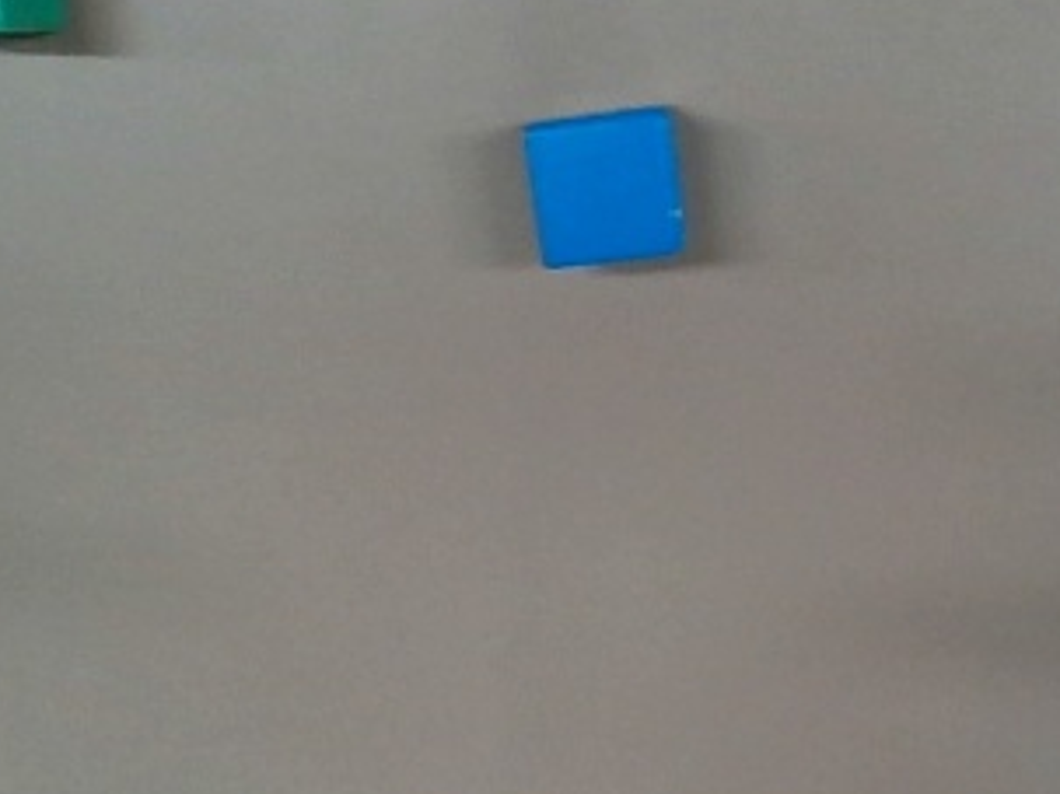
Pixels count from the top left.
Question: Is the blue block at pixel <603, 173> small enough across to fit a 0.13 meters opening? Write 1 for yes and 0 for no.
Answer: 1

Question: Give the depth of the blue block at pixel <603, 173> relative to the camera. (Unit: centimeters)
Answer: It's roughly 46.6 centimeters from the lens.

